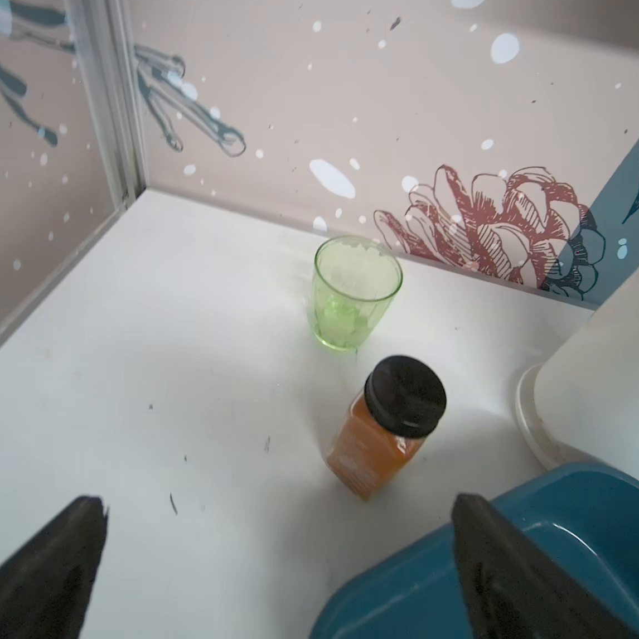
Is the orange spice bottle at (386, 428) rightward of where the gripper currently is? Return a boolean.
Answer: true
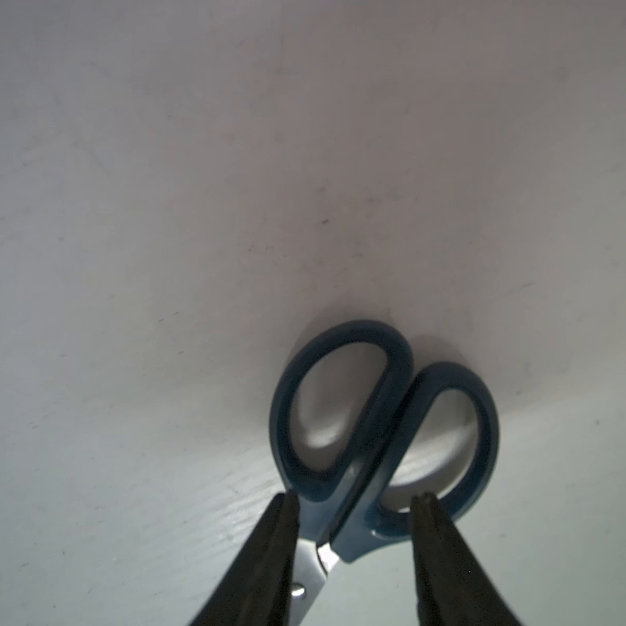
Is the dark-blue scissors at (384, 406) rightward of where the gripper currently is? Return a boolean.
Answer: true
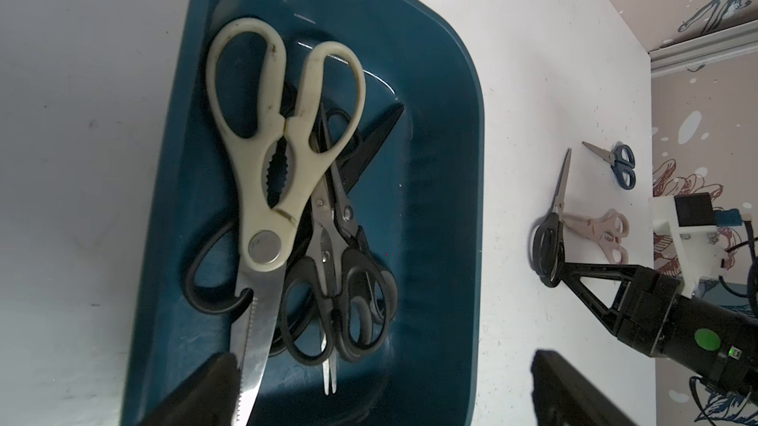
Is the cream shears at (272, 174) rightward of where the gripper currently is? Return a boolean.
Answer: false
